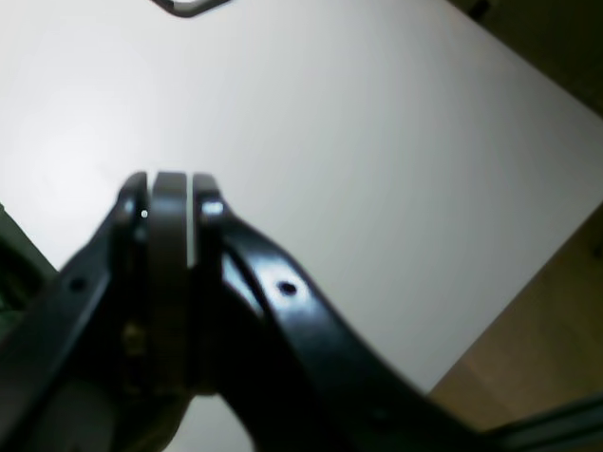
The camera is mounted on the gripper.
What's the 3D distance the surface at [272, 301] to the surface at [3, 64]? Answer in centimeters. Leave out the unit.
40.0
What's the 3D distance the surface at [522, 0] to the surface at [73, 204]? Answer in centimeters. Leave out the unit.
146.7
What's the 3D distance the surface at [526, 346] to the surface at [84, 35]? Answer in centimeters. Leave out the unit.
120.8
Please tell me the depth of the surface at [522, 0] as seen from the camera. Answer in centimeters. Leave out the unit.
149.1
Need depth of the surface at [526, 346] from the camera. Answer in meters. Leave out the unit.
1.320
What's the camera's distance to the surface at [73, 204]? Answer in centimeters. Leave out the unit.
33.3
